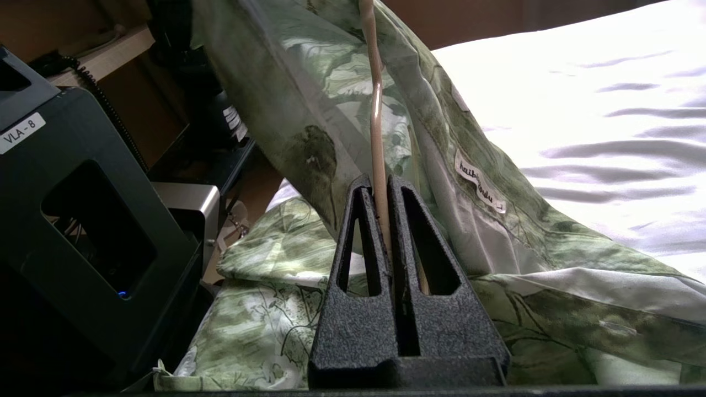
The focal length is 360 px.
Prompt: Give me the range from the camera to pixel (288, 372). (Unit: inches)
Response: Around 11.5 inches.

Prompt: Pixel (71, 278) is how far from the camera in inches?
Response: Around 11.6 inches.

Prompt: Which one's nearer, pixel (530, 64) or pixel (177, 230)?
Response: Pixel (177, 230).

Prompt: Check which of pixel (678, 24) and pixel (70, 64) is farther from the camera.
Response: Pixel (70, 64).

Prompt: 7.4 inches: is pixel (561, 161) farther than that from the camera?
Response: Yep.

